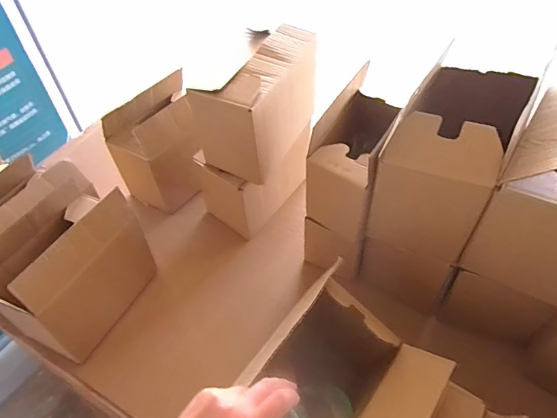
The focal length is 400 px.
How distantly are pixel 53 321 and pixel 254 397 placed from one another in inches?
15.41

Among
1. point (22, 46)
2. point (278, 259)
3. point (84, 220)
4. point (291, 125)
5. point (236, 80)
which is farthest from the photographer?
point (22, 46)

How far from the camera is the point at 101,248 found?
0.613m

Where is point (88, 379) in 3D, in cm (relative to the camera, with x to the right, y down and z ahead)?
(-32.2, 28.8, 62.5)

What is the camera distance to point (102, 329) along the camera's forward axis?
66.6 cm

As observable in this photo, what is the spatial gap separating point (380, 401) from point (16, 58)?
1280mm

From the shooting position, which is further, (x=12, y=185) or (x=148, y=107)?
(x=148, y=107)

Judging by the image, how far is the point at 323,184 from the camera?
599mm

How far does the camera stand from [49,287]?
1.750ft

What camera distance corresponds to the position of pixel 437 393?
1.420 ft

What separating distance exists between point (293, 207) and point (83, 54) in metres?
1.086

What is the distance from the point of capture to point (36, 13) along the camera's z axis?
118.3cm

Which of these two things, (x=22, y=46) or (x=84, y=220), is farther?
(x=22, y=46)

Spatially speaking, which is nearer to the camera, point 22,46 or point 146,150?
point 146,150

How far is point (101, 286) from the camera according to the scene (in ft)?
2.090

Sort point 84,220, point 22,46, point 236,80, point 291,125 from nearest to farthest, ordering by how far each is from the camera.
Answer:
point 84,220 → point 236,80 → point 291,125 → point 22,46

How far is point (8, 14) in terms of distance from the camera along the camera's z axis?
105.9 cm

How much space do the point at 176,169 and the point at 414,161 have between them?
515 mm

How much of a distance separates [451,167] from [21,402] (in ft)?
5.231

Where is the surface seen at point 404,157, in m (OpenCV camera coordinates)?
(0.157, -0.063, 0.522)

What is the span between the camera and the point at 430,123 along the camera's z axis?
49.7 cm

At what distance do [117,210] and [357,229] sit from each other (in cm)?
38.2

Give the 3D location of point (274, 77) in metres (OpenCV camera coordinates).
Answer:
(-0.009, -0.205, 0.644)
